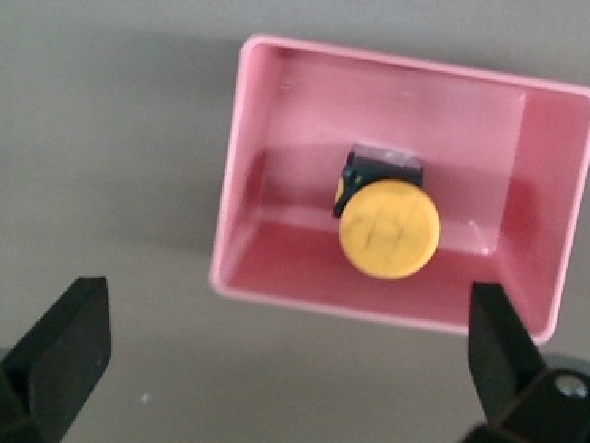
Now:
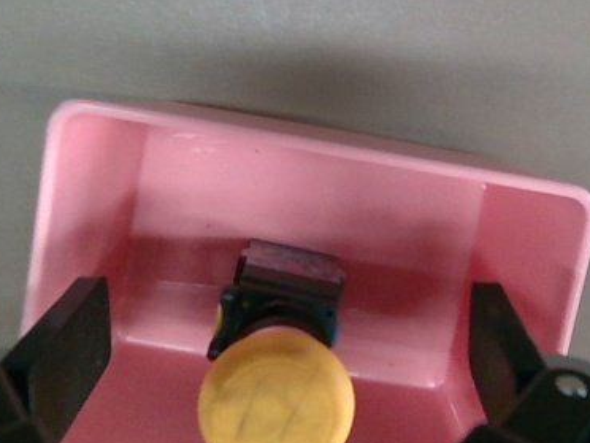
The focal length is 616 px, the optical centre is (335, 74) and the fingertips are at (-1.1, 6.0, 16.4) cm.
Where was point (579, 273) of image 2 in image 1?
[586, 157]
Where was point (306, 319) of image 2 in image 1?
[403, 183]
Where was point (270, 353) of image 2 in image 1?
[385, 192]
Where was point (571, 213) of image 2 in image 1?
[582, 108]
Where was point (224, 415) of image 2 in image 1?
[357, 232]
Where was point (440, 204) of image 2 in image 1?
[490, 111]
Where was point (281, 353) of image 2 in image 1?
[393, 192]
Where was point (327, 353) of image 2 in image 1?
[422, 193]
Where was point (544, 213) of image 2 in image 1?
[562, 110]
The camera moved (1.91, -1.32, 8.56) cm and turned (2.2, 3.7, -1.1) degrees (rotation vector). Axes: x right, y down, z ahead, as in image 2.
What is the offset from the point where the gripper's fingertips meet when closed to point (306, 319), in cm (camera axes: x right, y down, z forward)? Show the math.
Match in image 1: (403, 183)
Lens distortion: small
With the camera's turn undone = (403, 183) rotated by (-2.2, -3.7, 1.1) degrees = (361, 208)
Shift in y = 208 - 319 = -111 px
Pixels from centre = 208 - 74 = 134 px
Depth = (focal length * move down - pixels from centre * move ahead) / shift = (616 * (-1.32) - 134 * 8.56) / (-111) = (-813.12 - 1147.04) / (-111) = -1960.16 / (-111) = 17.7 cm
Right of the camera = (x - centre x) * depth / focal length = (306 - 335) * 17.7 / 616 = -0.8 cm
Down from the camera = (y - centre y) * depth / focal length = (319 - 74) * 17.7 / 616 = 7.0 cm
Offset = (right, down, depth) - fingertips = (-0.8, 7.0, 17.7) - (-1.1, 6.0, 16.4) = (0.3, 1.0, 1.3) cm
Would closing now pinch that exact spot? maybe
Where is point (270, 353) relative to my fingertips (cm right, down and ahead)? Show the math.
Match in image 1: (385, 192)
Lens distortion: small
With the camera's turn undone = (385, 192) rotated by (-2.2, -3.7, 1.1) degrees = (343, 217)
Shift in y = 217 - 353 = -136 px
Pixels from centre = 217 - 74 = 143 px
Depth = (focal length * move down - pixels from centre * move ahead) / shift = (616 * (-1.32) - 143 * 8.56) / (-136) = (-813.12 - 1224.08) / (-136) = -2037.2 / (-136) = 15.0 cm
Right of the camera = (x - centre x) * depth / focal length = (270 - 335) * 15.0 / 616 = -1.6 cm
Down from the camera = (y - centre y) * depth / focal length = (353 - 74) * 15.0 / 616 = 6.8 cm
Offset = (right, down, depth) - fingertips = (-1.6, 6.8, 15.0) - (-1.1, 6.0, 16.4) = (-0.5, 0.8, -1.4) cm
Would closing now pinch that exact spot? yes
